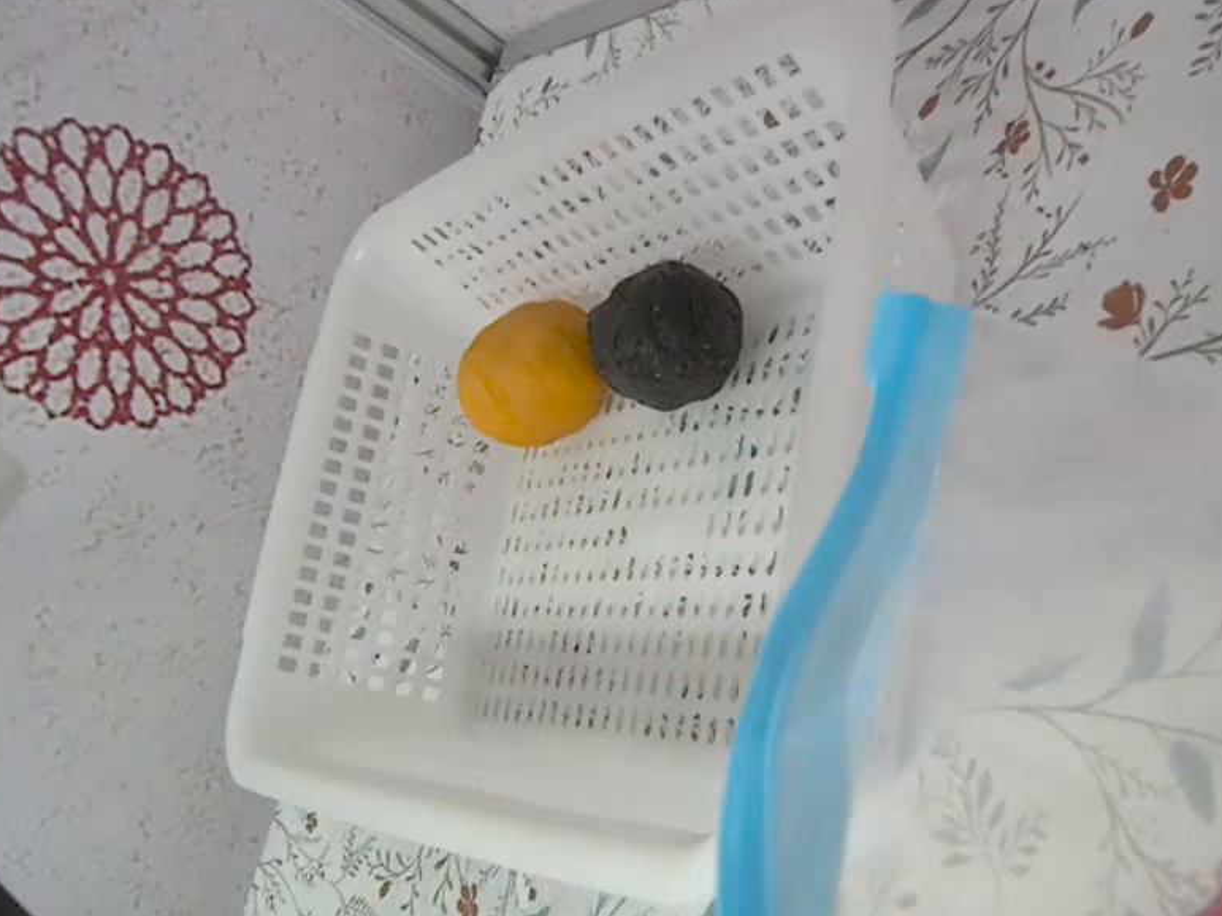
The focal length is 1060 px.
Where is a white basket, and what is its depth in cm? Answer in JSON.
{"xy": [511, 612], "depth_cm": 54.0}
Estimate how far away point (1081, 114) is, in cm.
37.4
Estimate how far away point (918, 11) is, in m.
0.445
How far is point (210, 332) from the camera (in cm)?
69.0
